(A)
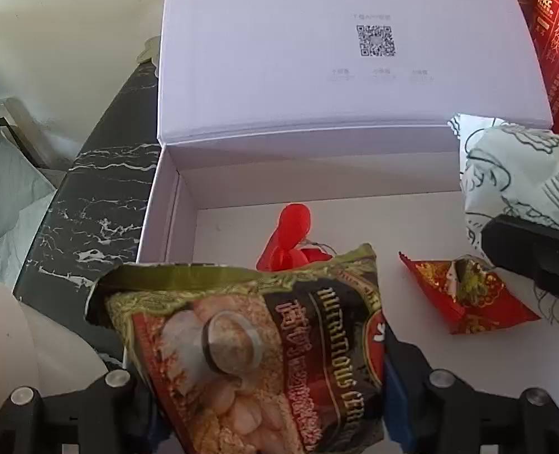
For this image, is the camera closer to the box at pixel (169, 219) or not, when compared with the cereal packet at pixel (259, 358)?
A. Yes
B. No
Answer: B
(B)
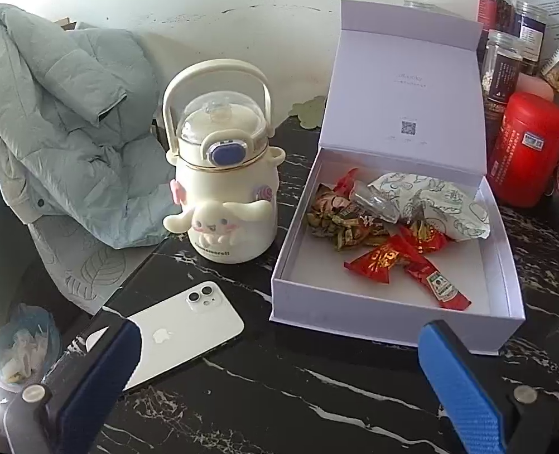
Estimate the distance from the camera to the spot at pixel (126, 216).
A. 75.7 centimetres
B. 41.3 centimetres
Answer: A
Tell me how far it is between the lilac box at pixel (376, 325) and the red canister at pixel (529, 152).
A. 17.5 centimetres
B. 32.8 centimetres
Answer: B
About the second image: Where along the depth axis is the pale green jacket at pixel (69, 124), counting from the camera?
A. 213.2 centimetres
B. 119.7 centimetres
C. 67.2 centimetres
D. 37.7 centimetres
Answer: C
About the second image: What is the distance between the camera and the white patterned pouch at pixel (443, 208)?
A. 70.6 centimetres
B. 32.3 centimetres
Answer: B
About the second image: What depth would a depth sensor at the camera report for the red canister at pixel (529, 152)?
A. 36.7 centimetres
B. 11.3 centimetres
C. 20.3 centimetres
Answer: A
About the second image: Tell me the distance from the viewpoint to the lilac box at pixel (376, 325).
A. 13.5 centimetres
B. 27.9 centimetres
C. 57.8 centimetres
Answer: B
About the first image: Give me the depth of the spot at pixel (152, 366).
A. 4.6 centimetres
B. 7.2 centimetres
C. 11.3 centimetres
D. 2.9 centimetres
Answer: B
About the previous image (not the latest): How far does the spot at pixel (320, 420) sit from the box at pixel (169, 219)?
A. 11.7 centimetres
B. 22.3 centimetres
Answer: A
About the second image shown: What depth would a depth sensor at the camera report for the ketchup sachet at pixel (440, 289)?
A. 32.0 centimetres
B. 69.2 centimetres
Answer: A
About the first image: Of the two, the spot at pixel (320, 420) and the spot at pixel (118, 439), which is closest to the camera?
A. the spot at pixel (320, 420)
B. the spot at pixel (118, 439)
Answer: B
